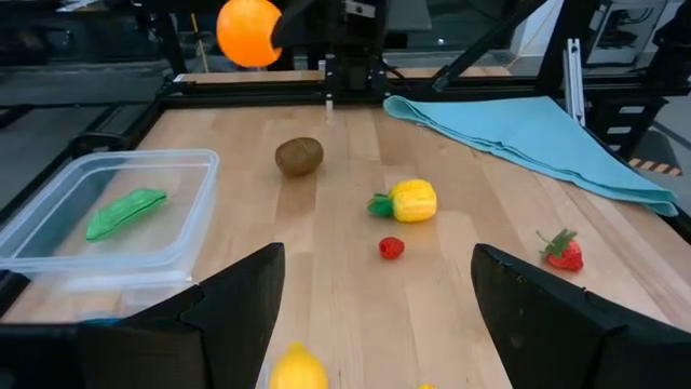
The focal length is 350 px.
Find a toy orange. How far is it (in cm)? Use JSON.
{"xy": [239, 19], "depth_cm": 26.0}
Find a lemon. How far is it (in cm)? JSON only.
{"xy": [298, 373], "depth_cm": 24.1}
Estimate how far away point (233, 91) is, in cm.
66.6
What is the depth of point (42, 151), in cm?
203.7
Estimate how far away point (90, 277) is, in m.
0.322
